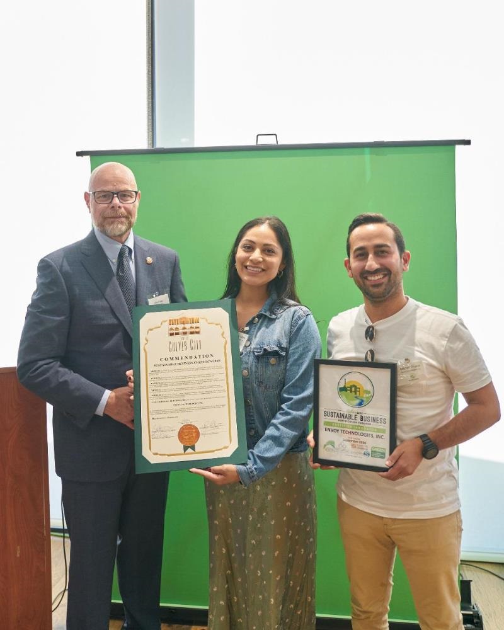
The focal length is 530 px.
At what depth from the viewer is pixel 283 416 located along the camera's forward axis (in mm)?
1788

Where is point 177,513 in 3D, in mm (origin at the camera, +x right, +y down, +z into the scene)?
(-370, 986, 2648)

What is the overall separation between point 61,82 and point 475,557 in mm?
4087

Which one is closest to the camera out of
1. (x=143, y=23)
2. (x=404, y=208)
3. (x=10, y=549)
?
(x=10, y=549)

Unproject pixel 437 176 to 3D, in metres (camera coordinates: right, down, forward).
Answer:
(0.85, -0.63, 2.43)

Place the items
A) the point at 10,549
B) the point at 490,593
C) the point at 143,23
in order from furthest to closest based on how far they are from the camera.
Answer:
1. the point at 143,23
2. the point at 490,593
3. the point at 10,549

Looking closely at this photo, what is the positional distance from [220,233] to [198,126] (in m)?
1.20

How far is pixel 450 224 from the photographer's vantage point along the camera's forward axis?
243 cm

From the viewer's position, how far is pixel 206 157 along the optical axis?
2572 millimetres

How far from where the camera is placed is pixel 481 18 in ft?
10.3

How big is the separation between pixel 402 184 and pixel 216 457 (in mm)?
1516

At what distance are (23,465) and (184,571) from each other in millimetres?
1044

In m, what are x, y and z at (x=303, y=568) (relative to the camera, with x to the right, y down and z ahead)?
(0.19, 0.92, 1.93)

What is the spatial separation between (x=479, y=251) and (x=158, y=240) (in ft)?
6.33

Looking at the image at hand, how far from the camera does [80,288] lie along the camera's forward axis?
1982 millimetres

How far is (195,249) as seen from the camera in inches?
103

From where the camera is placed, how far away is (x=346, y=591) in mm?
2590

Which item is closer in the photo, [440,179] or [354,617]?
[354,617]

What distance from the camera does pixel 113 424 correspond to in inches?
79.0

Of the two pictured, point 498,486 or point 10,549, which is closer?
point 10,549

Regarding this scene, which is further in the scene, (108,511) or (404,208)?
(404,208)

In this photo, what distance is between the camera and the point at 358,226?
1850 mm

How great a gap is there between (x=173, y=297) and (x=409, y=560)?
1305 mm
